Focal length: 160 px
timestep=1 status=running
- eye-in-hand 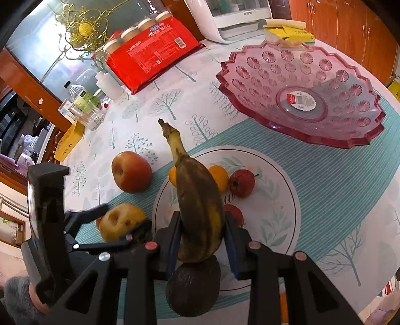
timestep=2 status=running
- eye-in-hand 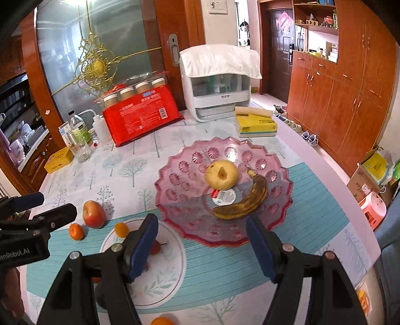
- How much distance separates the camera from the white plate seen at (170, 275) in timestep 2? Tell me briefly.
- About 0.229 m from the camera.
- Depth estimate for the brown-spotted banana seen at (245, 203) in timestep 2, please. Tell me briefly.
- Somewhere near 0.284 m.
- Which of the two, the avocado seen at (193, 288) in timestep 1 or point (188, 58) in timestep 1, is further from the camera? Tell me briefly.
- I think point (188, 58) in timestep 1.
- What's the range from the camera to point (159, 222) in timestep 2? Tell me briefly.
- Approximately 0.316 m.
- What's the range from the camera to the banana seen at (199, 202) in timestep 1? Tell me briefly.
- Roughly 0.093 m.
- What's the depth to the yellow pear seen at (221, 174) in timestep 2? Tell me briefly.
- Estimated at 0.335 m.
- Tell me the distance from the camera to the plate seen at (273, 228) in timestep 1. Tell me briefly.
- It's 0.157 m away.
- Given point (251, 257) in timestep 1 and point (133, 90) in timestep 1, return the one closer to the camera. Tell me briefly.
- Point (251, 257) in timestep 1 is in front.
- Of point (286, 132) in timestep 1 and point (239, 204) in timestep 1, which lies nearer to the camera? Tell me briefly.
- Going with point (286, 132) in timestep 1.
